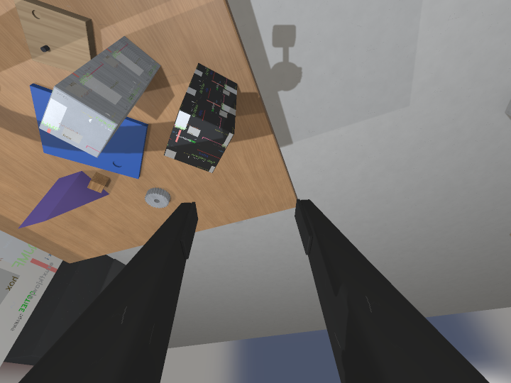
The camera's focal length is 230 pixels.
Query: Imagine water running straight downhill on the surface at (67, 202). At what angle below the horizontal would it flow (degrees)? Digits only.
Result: 90
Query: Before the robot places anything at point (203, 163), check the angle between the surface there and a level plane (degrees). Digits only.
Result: 0
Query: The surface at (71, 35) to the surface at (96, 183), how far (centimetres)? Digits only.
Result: 26
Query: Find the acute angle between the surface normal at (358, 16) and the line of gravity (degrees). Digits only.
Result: 0
